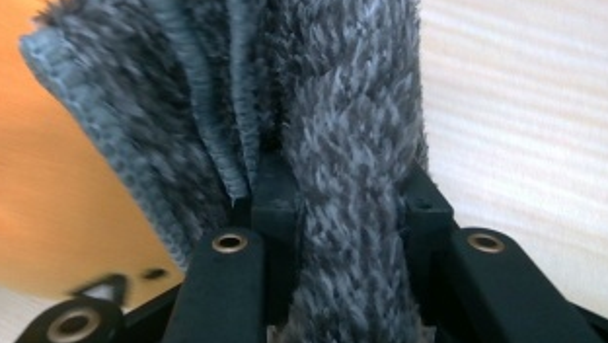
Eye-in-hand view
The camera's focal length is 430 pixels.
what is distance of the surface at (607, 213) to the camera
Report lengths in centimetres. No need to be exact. Roughly 18 centimetres
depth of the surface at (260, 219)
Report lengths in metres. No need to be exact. Roughly 0.08 metres
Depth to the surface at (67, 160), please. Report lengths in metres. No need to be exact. Roughly 0.18 metres
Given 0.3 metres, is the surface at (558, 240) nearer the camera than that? Yes
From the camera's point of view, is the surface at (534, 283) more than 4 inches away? No
